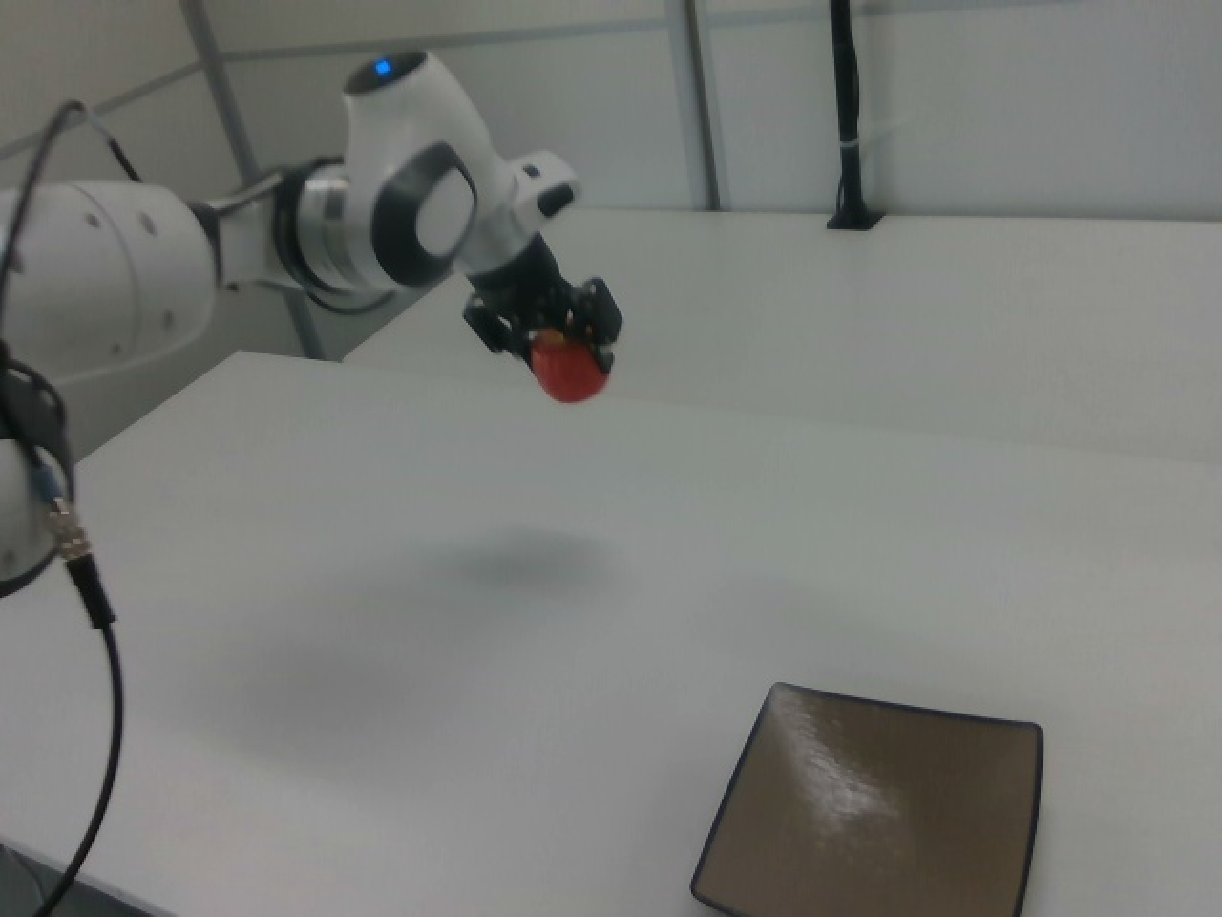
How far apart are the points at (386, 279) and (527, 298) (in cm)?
17.3
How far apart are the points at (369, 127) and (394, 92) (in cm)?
3.0
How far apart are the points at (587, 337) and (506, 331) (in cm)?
9.5
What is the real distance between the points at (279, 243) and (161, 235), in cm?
22.2
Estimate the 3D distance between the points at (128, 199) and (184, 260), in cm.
4.4
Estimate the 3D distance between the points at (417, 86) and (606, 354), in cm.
31.8
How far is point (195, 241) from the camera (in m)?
0.673
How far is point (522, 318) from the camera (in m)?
1.042
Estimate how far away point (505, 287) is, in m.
0.983
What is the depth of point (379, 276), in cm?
84.8
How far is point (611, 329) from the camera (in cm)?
103.8
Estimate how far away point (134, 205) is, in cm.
65.0
